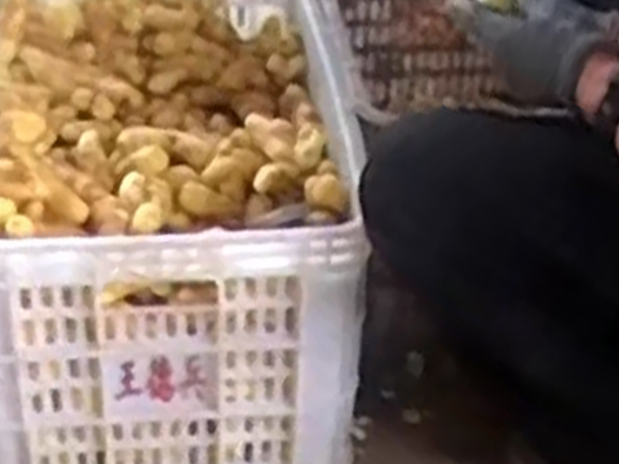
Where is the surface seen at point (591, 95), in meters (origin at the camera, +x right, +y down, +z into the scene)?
(0.207, -0.100, 0.929)

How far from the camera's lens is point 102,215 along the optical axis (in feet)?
3.389

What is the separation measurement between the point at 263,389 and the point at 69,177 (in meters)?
0.245

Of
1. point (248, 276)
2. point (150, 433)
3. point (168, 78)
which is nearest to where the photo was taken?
point (248, 276)

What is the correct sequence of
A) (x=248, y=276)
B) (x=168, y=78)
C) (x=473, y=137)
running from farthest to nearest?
(x=168, y=78) > (x=248, y=276) > (x=473, y=137)

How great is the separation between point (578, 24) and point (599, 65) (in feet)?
0.116

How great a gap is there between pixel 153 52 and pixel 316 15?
0.169 meters

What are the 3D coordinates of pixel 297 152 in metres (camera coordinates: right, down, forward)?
(-0.011, -0.070, 1.109)

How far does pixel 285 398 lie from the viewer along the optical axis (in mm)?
1080

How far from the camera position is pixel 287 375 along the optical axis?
3.500 ft

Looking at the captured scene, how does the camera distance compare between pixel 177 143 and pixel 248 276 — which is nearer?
pixel 248 276

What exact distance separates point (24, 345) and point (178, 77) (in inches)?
14.08

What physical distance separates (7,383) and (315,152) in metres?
0.325

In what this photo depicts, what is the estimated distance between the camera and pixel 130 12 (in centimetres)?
124.0

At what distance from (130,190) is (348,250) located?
7.56 inches

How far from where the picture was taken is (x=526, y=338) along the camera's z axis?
941 millimetres

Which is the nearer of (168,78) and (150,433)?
(150,433)

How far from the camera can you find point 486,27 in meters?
0.992

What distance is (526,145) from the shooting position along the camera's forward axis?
879mm

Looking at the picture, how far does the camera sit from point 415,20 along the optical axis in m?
1.370

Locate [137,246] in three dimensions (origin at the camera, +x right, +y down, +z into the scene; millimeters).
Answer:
(-131, 11, 962)

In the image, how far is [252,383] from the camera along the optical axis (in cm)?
106.8

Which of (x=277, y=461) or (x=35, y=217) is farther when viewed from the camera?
(x=277, y=461)
